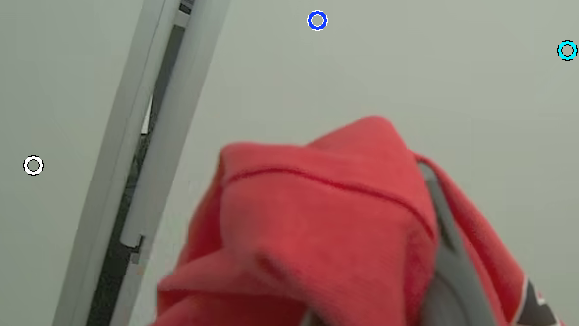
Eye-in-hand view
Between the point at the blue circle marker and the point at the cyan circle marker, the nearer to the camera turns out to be the point at the blue circle marker.
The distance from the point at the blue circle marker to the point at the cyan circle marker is 0.431 m.
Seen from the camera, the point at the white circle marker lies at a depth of 0.556 m.
